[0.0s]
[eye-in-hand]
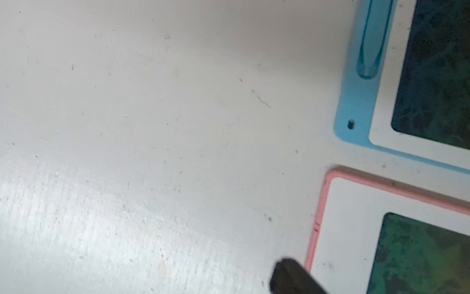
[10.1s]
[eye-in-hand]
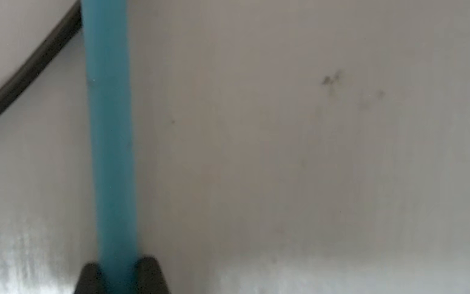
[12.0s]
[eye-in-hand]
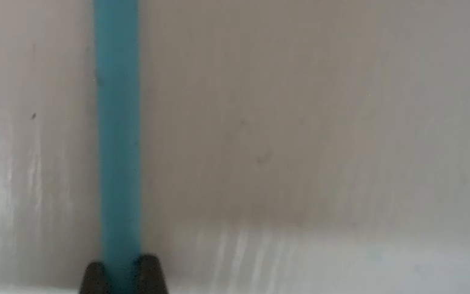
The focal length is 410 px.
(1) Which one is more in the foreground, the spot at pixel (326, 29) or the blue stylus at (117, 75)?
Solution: The blue stylus at (117, 75)
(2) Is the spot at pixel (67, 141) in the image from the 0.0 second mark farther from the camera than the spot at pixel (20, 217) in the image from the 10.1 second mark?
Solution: Yes
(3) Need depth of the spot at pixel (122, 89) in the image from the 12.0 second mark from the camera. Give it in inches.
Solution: ~3.2 in
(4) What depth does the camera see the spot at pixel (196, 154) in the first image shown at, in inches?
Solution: ~10.0 in
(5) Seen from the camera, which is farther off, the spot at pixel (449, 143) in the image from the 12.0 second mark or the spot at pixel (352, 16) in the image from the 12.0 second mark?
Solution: The spot at pixel (449, 143) in the image from the 12.0 second mark
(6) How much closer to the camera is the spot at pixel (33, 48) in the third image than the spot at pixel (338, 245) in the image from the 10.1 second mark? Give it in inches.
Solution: 1.4 in
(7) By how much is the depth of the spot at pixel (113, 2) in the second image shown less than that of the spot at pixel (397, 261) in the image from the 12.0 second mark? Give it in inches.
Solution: 2.4 in
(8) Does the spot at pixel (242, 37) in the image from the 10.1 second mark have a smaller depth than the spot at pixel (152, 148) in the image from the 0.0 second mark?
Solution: Yes
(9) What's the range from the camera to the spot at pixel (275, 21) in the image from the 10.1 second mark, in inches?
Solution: ~3.7 in
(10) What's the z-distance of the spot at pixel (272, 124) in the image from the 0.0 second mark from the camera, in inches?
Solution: ~9.9 in
